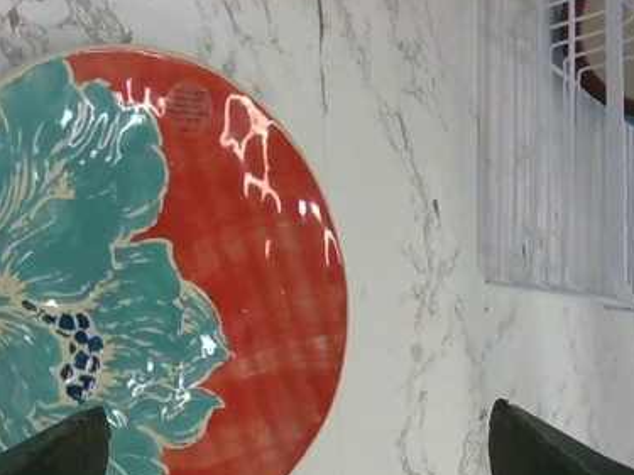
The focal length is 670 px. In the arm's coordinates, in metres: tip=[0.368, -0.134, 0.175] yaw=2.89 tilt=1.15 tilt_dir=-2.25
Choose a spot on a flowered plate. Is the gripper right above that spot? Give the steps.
Flowered plate: pixel (125, 251)
Spot straight below the gripper: (25, 413)
Offset right in the picture ≈ 0.036 m
Offset up in the picture ≈ 0.070 m
Picture right, in the arm's axes = (cos(yaw), sin(yaw)) = (cos(2.89), sin(2.89)) = (-0.969, 0.249)
Picture up, in the arm's axes = (-sin(yaw), cos(yaw)) = (-0.249, -0.969)
Move = offset right × picture right + offset up × picture up = 0.036 × (-0.969, 0.249) + 0.070 × (-0.249, -0.969) = (-0.052, -0.059) m
New position = tip + move = (0.368, -0.134) + (-0.052, -0.059) = (0.316, -0.193) m
Distance to move = √((-0.052)² + (-0.059)²) = 0.079 m
Lined up (within 0.02 m)? 0.079 ≥ 0.02, so no
